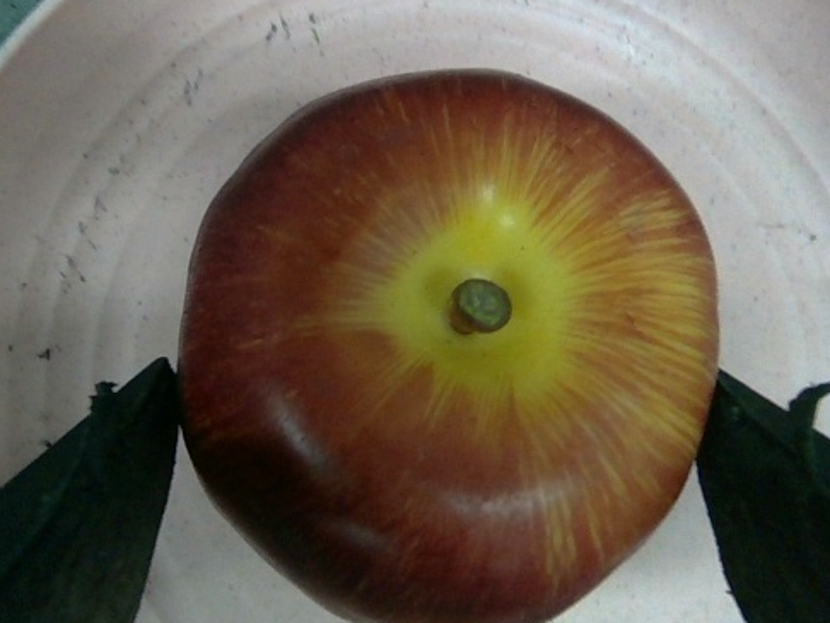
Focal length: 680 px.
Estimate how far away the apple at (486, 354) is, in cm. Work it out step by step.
Real size ≈ 6.8 cm
Endpoints: (180, 354), (716, 354)
Size in the image = 716 - 180 = 536 px
Depth = focal length * real size / size in the image = 680 * 6.8 / 536 = 8.6 cm
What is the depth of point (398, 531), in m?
0.077
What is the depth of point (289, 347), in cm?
8.1
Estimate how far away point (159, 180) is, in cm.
14.8
